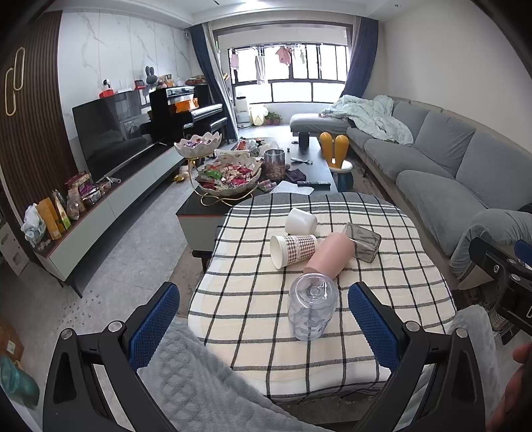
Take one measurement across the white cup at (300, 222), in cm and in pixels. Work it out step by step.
Actual span ≈ 7.9 cm
Opposite edges: (285, 220), (317, 225)
Span in the image = √((317 - 285)² + (225 - 220)²) = 32 px
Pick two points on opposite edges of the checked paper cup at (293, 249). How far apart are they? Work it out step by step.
Actual span ≈ 6.0 cm
Opposite edges: (293, 235), (294, 263)
Span in the image = √((294 - 293)² + (263 - 235)²) = 28 px
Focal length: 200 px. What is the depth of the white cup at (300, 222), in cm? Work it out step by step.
Distance = focal length × actual span / span in the image = 200 × 7.9 / 32 = 49.4 cm
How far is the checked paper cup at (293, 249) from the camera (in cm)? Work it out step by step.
Distance = focal length × actual span / span in the image = 200 × 6.0 / 28 = 42.9 cm
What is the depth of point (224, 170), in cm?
88.7
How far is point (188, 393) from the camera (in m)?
0.202
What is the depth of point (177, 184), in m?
2.074
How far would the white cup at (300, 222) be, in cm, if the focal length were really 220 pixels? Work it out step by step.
Distance = focal length × actual span / span in the image = 220 × 7.9 / 32 = 54.3 cm
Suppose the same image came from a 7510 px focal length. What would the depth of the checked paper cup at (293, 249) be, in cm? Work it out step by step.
Distance = focal length × actual span / span in the image = 7510 × 6.0 / 28 = 1609.3 cm
